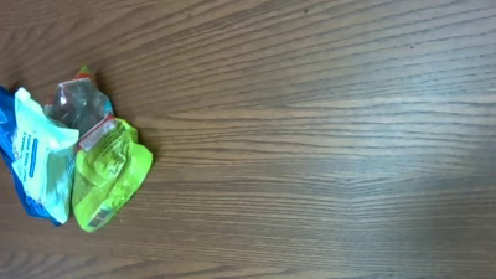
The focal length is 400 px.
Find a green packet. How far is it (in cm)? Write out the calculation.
Pixel: (112, 160)
Edges: (72, 205), (136, 135)
Size in the image = sqrt((136 - 72)^2 + (205 - 135)^2) = 95 px
True size ≈ 10.8 cm
Depth = focal length * true size / size in the image = 400 * 10.8 / 95 = 45.5 cm
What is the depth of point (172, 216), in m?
0.451
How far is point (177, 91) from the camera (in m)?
0.434
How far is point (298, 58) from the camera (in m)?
0.387
